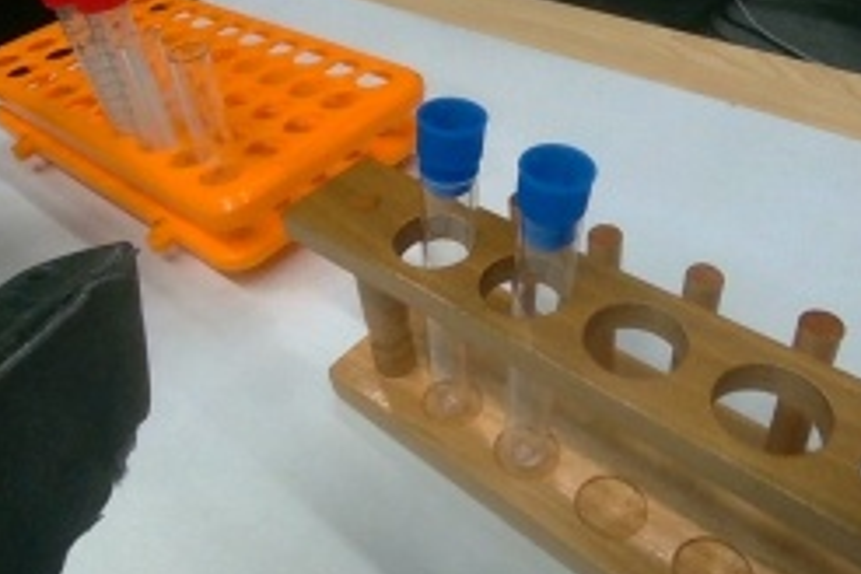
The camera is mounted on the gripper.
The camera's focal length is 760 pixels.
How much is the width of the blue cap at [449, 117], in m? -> I'd estimate 0.014m.
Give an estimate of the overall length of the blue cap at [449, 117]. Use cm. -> Somewhere around 2.2cm.
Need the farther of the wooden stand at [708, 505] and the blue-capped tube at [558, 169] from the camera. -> Farther: the wooden stand
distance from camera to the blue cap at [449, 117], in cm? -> The camera is 17.5cm from the blue cap at [449, 117].
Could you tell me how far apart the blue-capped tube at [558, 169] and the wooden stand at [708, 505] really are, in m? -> 0.114m or so.
